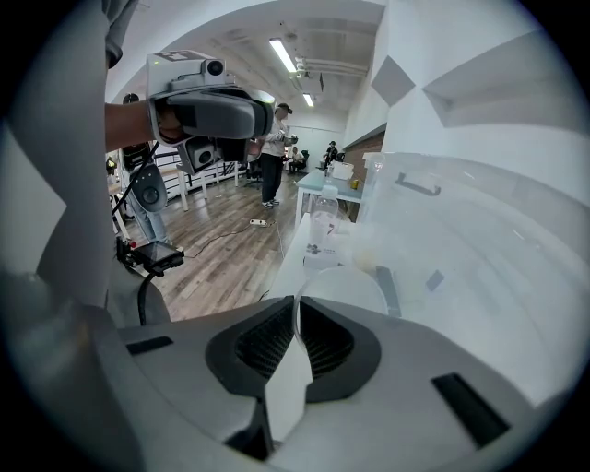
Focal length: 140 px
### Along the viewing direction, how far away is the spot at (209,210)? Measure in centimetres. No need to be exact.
It's 219 cm away.

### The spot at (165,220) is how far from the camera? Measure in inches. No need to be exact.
I'd estimate 70 in.

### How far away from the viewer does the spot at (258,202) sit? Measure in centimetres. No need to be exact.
268 cm, roughly.

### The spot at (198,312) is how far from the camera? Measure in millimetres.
Roughly 843 mm.

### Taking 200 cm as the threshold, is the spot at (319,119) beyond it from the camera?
yes

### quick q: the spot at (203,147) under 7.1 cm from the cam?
no

